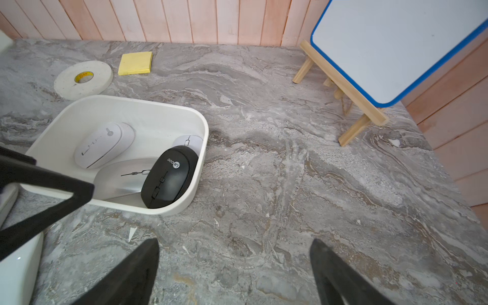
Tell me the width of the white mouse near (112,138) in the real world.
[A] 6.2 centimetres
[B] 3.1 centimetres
[A] 6.2 centimetres
